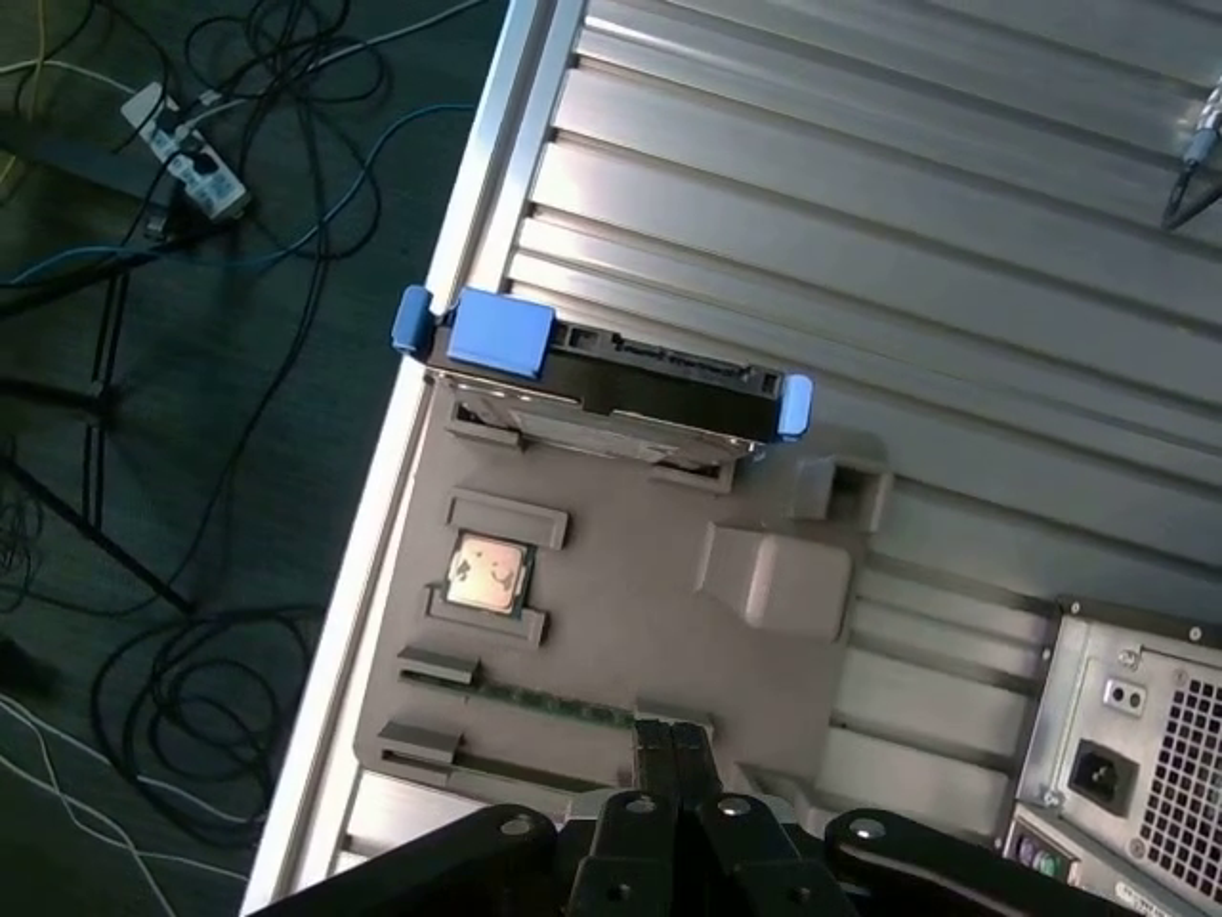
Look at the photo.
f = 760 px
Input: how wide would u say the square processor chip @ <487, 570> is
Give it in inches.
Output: 1.5 in.
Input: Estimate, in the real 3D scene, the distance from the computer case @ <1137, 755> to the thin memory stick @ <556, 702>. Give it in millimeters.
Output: 250 mm.
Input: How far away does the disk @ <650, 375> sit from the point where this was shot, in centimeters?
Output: 21.5 cm.
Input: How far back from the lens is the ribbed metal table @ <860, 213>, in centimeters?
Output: 37.9 cm.
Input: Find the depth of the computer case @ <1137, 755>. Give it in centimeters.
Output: 31.4 cm.
